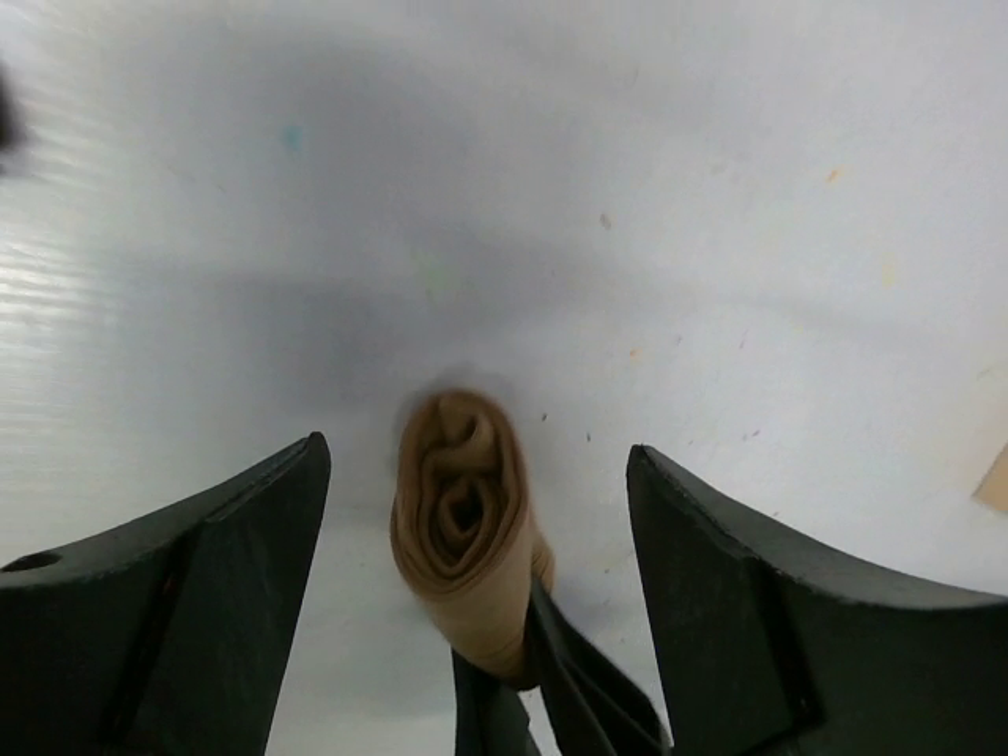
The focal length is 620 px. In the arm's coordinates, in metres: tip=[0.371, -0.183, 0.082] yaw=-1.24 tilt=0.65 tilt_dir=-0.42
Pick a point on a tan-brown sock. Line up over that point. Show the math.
Tan-brown sock: pixel (470, 547)
Going straight down, the gripper lands at: (395, 365)
Offset right in the image ≈ 0.007 m
Offset up in the image ≈ -0.047 m
Image right, in the arm's axes = (cos(yaw), sin(yaw)) = (cos(-1.24), sin(-1.24)) = (0.325, -0.946)
Image up, in the arm's axes = (-sin(yaw), cos(yaw)) = (0.946, 0.325)
Move = offset right · image right + offset up · image up = 0.007 · (0.325, -0.946) + (-0.047) · (0.946, 0.325) = (-0.042, -0.022) m
Goal = tip + move = (0.371, -0.183) + (-0.042, -0.022) = (0.329, -0.205) m
Distance to move = √((-0.042)² + (-0.022)²) = 0.047 m
Already lined up (within 0.02 m)? 0.047 ≥ 0.02, so no
